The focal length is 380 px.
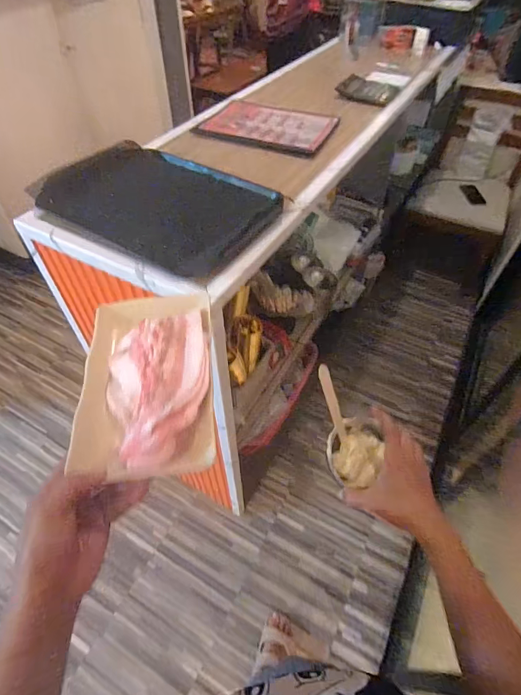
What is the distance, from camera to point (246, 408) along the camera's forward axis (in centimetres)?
101.2

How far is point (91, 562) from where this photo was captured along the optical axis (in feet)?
0.968

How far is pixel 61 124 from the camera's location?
7.240ft

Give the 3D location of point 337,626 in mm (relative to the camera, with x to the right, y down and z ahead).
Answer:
(227, 823, 1118)

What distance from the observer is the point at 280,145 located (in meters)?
0.892

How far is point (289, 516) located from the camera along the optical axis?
4.374ft

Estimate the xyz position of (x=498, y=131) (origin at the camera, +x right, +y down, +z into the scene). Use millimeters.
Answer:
(1103, -1001, 1761)

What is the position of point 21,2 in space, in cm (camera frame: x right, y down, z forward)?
(-106.0, -153.1, 168.5)

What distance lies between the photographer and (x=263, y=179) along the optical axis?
837 millimetres

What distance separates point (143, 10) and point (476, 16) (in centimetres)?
182.4

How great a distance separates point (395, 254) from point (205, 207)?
1.433 metres

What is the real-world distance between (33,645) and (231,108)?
1.124m

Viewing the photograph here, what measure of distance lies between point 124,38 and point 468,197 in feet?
6.957

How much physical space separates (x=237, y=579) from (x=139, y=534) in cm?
35.8

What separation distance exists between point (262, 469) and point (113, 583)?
59.3cm

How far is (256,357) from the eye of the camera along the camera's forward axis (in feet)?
3.291

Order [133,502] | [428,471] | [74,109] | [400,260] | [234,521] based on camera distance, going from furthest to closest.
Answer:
[74,109] > [400,260] > [428,471] > [234,521] > [133,502]

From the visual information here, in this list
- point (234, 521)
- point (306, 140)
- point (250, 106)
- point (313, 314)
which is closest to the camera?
point (306, 140)

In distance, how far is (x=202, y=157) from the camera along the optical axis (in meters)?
0.892

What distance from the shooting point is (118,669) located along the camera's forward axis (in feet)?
3.464

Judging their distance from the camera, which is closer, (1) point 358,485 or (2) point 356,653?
(1) point 358,485

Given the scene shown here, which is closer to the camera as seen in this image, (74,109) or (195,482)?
(195,482)

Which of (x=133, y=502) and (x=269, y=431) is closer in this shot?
(x=133, y=502)
